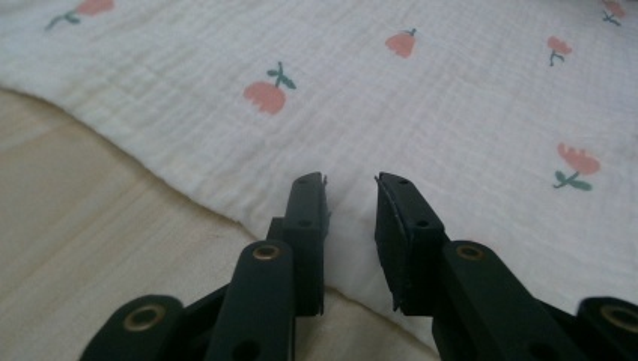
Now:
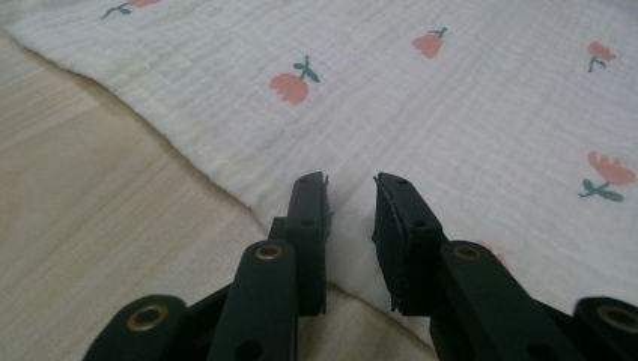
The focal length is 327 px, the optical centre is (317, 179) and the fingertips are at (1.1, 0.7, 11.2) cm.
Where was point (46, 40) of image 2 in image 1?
out of view
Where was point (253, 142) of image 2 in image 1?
[232, 155]
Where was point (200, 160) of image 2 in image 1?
[177, 179]
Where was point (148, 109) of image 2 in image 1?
[111, 129]
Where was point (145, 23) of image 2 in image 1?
[98, 33]
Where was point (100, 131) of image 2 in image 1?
[57, 158]
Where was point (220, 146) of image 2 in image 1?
[197, 163]
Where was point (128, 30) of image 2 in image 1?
[79, 42]
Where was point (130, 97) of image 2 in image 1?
[89, 117]
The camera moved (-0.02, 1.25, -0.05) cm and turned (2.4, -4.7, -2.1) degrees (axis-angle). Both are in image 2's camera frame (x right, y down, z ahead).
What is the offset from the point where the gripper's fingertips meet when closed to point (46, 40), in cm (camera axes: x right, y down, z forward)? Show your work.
Same point in image 1: out of view, so can't triangulate
Depth ~ 14.1 cm
Right of the camera ~ -11.8 cm
Down from the camera ~ -6.1 cm
Offset = (right, down, depth) - fingertips = (-11.8, -6.1, 14.1) - (1.1, 0.7, 11.2) = (-12.9, -6.8, 2.9) cm
Is that point where the fingertips would close? no
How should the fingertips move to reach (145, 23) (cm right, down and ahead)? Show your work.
Same point in image 1: (98, 33)
Lens distortion: small
Corrected for the turn = (98, 33) rotated by (-2.4, 4.7, 2.1) degrees = (143, 49)
Disparity in y = 49 - 23 = 26 px
Pixels from centre = 49 - 179 = -130 px
Depth = (focal length * move down - pixels from centre * move ahead) / disparity = (327 * 1.25 - (-130) * (-0.05)) / 26 = (408.75 - 6.5) / 26 = 402.25 / 26 = 15.5 cm
Right of the camera ~ -8.3 cm
Down from the camera ~ -7.5 cm
Offset = (right, down, depth) - fingertips = (-8.3, -7.5, 15.5) - (1.1, 0.7, 11.2) = (-9.4, -8.2, 4.3) cm
Is that point where the fingertips would close? no
